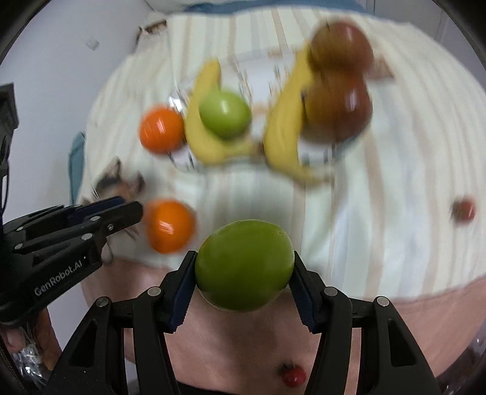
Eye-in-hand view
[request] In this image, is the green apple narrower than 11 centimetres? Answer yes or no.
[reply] yes
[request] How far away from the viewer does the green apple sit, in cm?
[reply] 8.2
